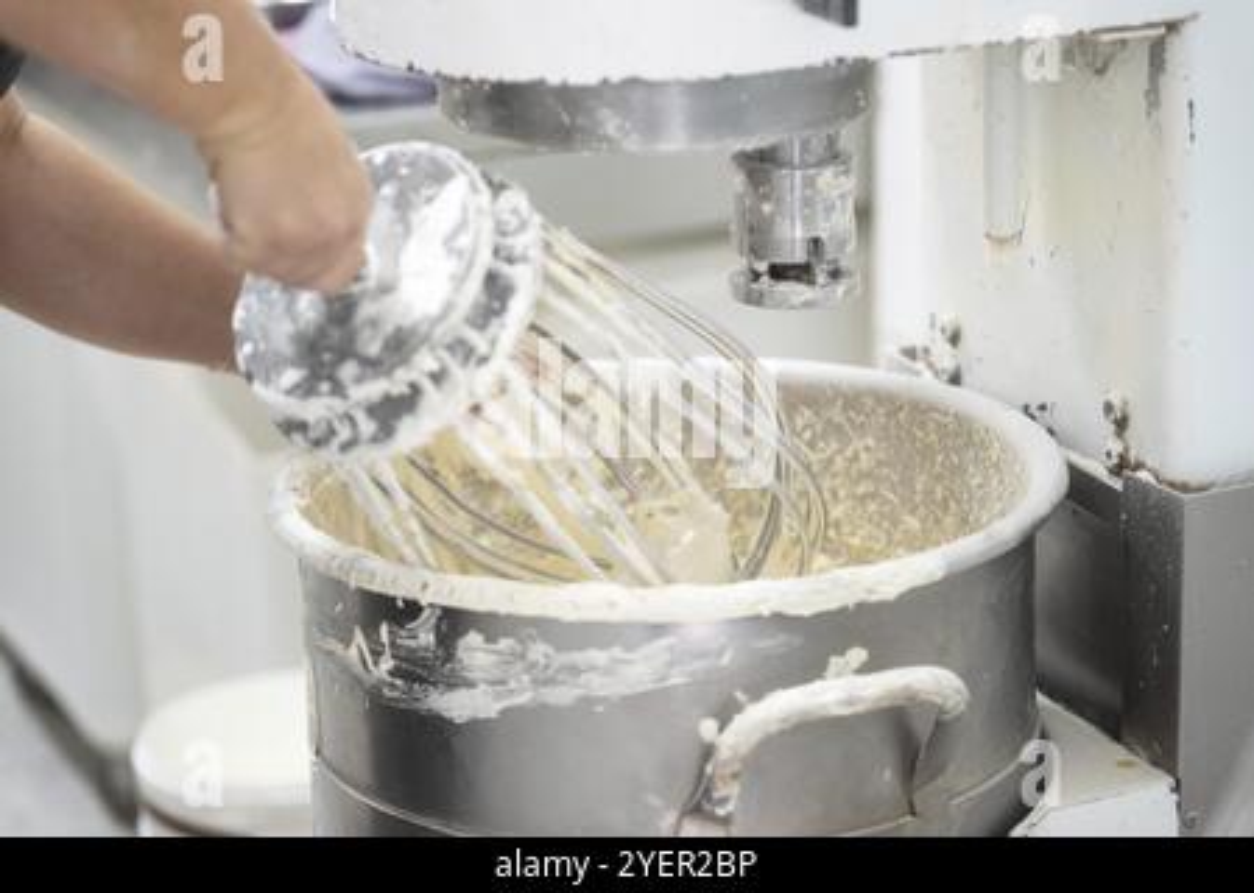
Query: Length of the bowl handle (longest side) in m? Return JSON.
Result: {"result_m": 0.14}
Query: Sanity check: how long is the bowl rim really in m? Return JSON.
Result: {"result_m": 0.38}
